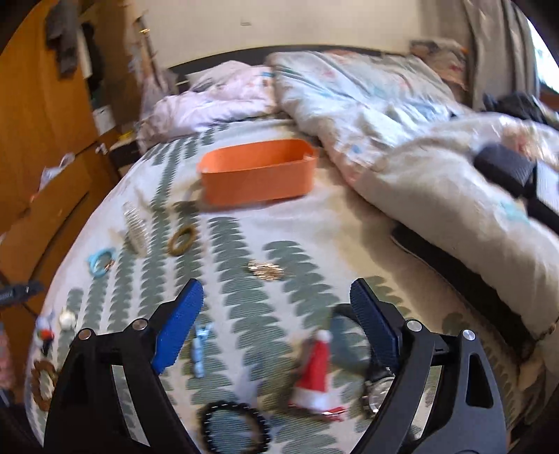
the camera and the spot at pixel (210, 273) less than 600 mm apart? Answer in JSON.
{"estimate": true}

the camera and the spot at pixel (275, 199) less than 200 mm apart? Answer in JSON.
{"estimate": false}

the camera and the spot at pixel (237, 387) less than 400 mm apart? Answer in JSON.
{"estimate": true}

the camera and the spot at pixel (271, 169) less than 800 mm apart? Answer in JSON.
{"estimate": true}

the camera and the spot at pixel (231, 44) less than 3000 mm apart? Answer in JSON.
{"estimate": true}

